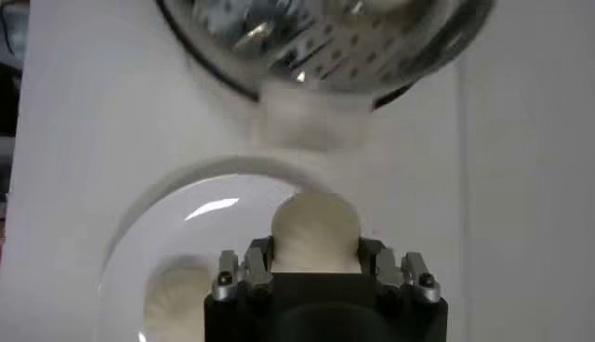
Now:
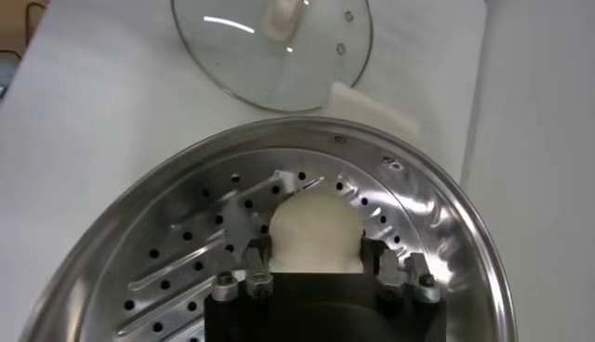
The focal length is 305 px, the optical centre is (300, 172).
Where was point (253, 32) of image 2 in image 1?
out of view
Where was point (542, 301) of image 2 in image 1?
[516, 44]
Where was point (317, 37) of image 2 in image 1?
out of view
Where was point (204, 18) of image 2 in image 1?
out of view
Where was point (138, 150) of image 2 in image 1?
out of view
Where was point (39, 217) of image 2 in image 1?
[93, 24]
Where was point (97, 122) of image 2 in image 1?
out of view
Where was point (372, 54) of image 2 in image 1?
out of view
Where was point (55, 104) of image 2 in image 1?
out of view
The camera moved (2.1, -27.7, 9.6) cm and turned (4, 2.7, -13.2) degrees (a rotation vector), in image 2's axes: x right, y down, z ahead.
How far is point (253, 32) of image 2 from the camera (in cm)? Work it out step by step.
Match in image 1: out of view, so can't triangulate
Depth ≈ 40.0 cm
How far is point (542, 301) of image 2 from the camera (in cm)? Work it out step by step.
Match in image 1: (516, 44)
Lens distortion: small
Without the rotation = (516, 44) rotated by (-4, -2.7, 13.2) degrees = (511, 120)
Shift in y = 120 - 301 = -181 px
Pixels from centre = 120 - 172 = -52 px
Depth = (focal length × move down - pixels from centre × move ahead) / shift = (305 × (-27.7) - (-52) × 9.6) / (-181) = (-8448.5 - (-499.2)) / (-181) = -7949.3 / (-181) = 43.9 cm
